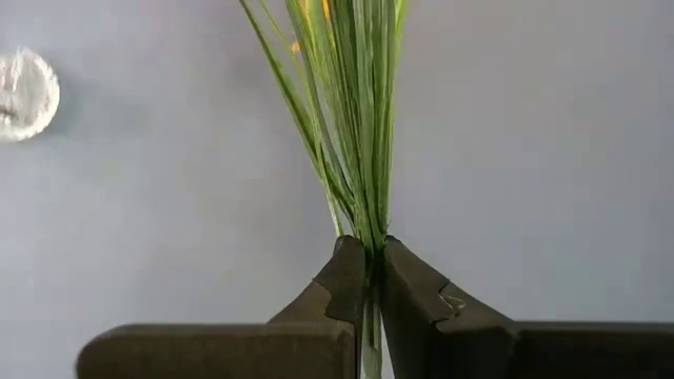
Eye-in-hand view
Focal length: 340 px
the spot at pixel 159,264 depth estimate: 23.7 centimetres
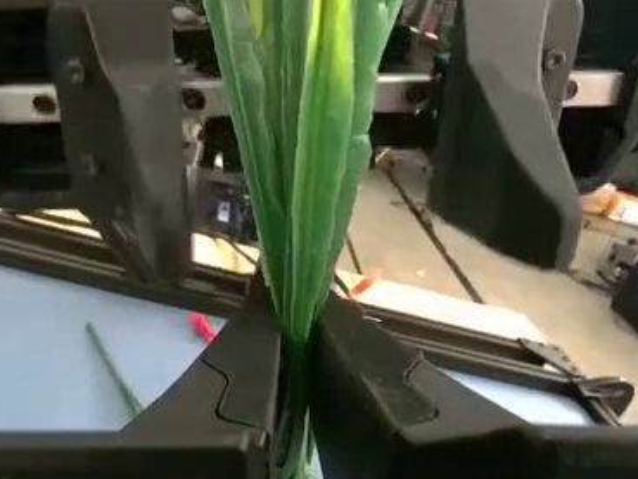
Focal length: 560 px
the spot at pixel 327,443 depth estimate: 8.6 centimetres
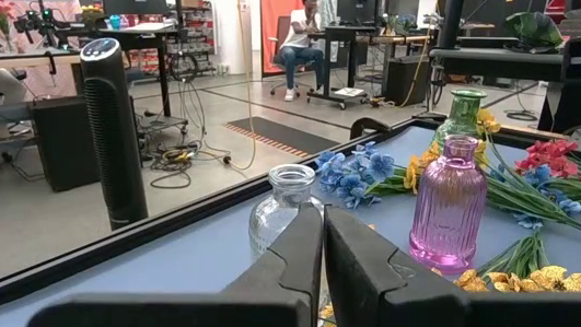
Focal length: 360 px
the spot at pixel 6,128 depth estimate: 260.6 centimetres
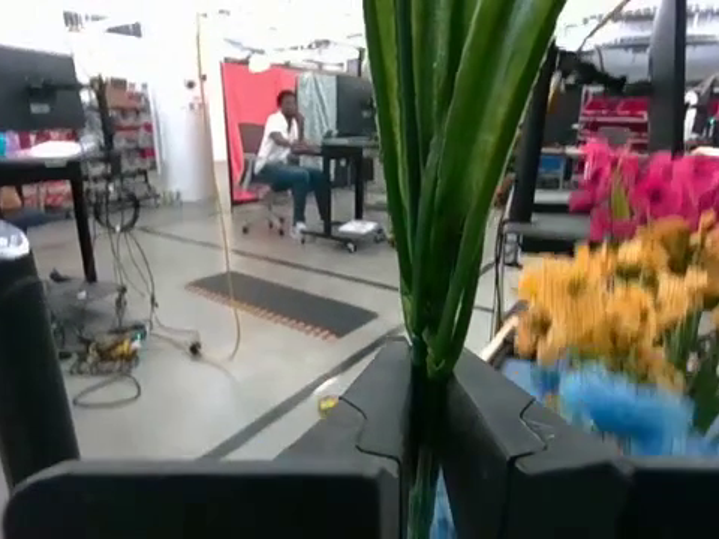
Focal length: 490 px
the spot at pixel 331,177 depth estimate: 453.1 centimetres
